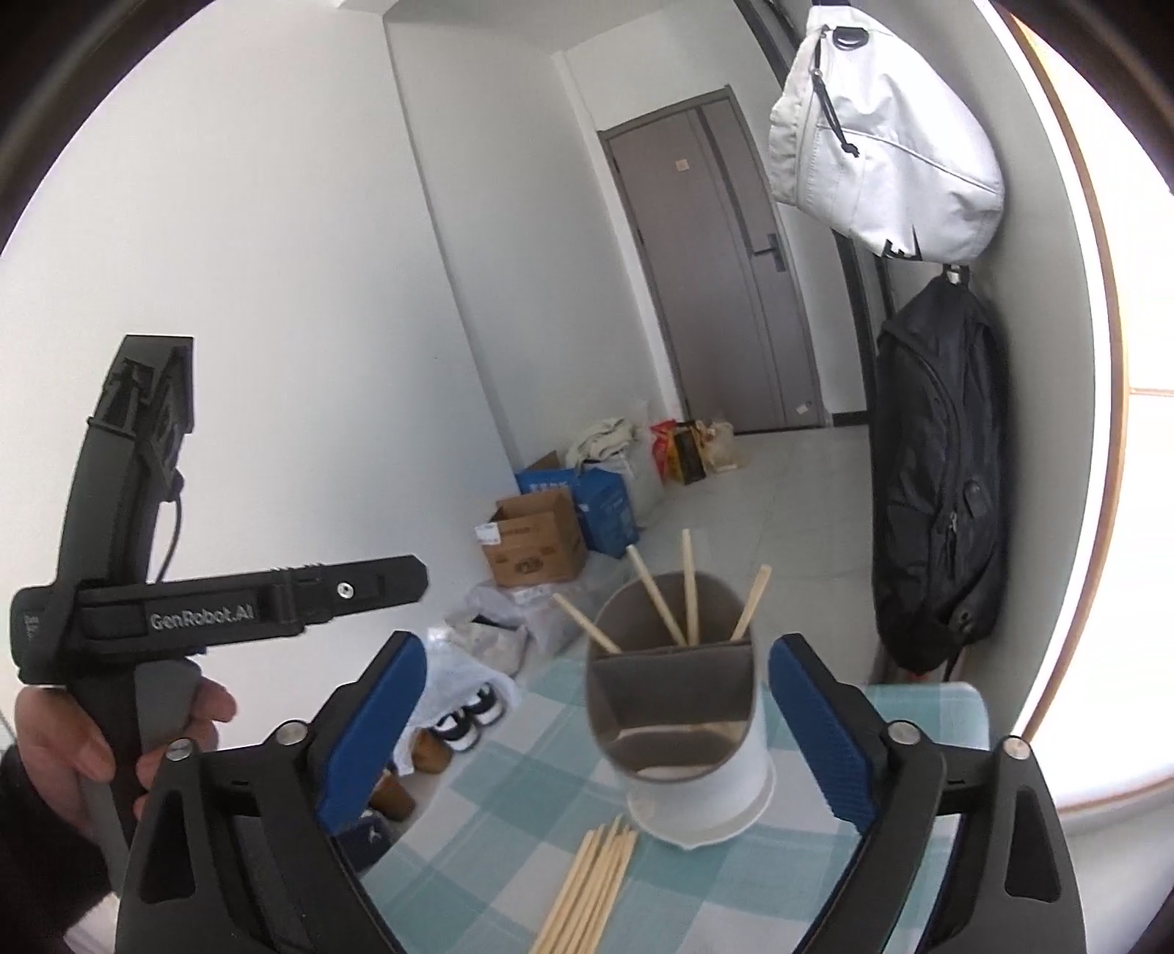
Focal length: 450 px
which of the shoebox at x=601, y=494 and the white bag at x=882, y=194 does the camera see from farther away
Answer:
The shoebox
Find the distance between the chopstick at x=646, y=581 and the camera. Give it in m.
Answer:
Approximately 0.298m
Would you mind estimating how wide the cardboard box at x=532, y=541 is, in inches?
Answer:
Approximately 11.3in
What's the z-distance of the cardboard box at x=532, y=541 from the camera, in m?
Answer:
Approximately 1.262m
